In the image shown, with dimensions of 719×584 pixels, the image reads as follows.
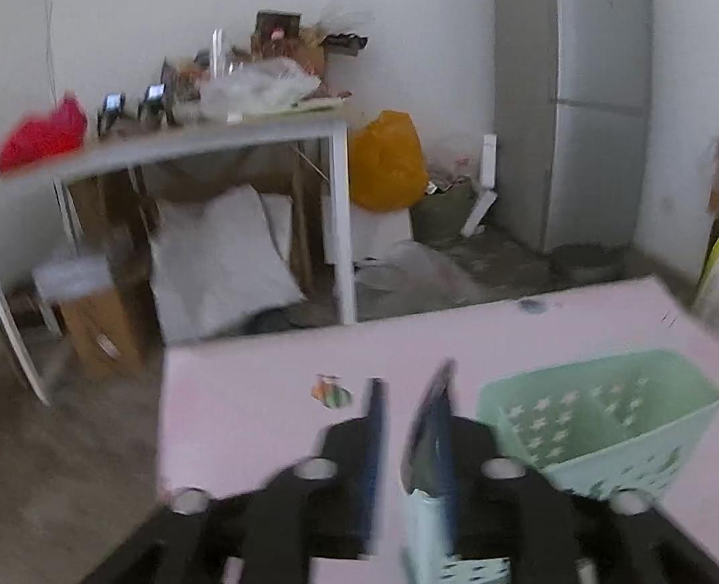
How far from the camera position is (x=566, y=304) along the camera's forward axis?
21.33 inches

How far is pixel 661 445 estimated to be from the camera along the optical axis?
0.16 m

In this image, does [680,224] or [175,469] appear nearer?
[175,469]

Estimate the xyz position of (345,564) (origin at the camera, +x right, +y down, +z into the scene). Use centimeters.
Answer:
(-1.5, 19.1, 24.6)

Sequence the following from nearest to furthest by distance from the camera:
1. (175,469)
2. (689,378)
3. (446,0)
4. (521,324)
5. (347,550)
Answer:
(347,550)
(689,378)
(175,469)
(521,324)
(446,0)

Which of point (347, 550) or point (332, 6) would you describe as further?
point (332, 6)

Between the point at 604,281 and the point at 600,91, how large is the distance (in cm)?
89.0

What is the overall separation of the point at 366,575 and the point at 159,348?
1.29m

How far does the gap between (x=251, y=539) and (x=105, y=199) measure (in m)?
1.81

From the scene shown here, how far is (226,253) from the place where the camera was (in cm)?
138.3

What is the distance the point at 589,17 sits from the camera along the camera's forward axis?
1271mm

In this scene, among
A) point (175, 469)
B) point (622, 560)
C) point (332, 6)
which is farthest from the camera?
point (332, 6)

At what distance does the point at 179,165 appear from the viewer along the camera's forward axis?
1.77 m

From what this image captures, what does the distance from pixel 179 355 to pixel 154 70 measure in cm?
189.0

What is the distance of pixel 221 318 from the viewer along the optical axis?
1.41 metres

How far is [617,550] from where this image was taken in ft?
0.19

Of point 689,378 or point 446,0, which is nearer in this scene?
point 689,378

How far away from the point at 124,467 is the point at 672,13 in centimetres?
271.3

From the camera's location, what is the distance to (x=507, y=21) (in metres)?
1.64

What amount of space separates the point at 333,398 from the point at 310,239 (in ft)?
4.40

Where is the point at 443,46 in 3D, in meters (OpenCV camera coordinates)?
(0.397, -1.259, 1.819)

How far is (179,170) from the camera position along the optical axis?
1665 millimetres

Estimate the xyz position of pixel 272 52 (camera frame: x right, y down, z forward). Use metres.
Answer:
(-0.301, -0.763, 1.154)
